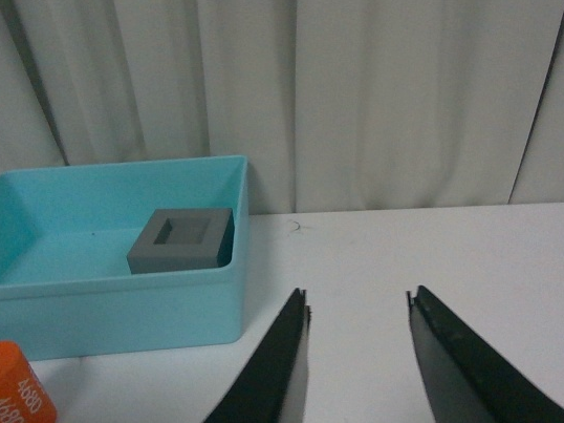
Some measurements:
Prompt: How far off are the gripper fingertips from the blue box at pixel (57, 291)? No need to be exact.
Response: 34cm

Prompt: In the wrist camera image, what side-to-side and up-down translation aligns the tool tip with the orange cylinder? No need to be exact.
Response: Left 23cm and down 22cm

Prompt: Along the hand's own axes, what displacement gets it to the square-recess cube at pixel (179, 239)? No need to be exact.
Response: Left 15cm, down 19cm and forward 30cm

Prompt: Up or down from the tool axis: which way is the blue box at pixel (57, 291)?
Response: Down

